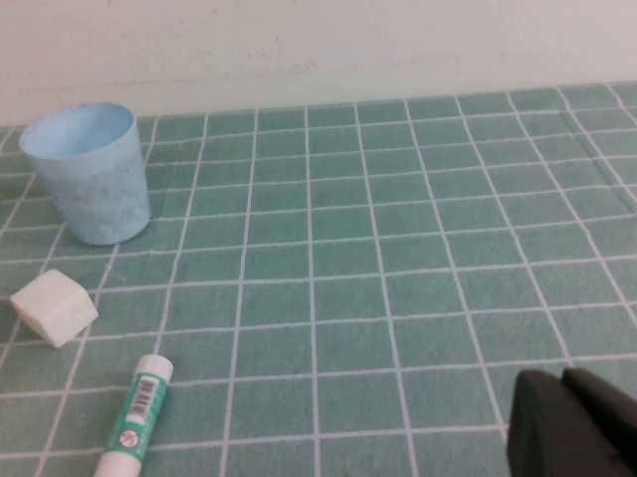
* **nearer of pixel (x=467, y=78) and the blue cup at (x=91, y=174):** the blue cup at (x=91, y=174)
* **pixel (x=412, y=110) z distance from camera:** 0.571 m
* **closer to camera (pixel (x=268, y=400) vs pixel (x=527, y=88)):** pixel (x=268, y=400)
* **estimated depth of pixel (x=445, y=15):** 0.551 m
* **camera depth of pixel (x=152, y=107):** 0.607 m
* **pixel (x=490, y=30) camera range:** 0.561 m
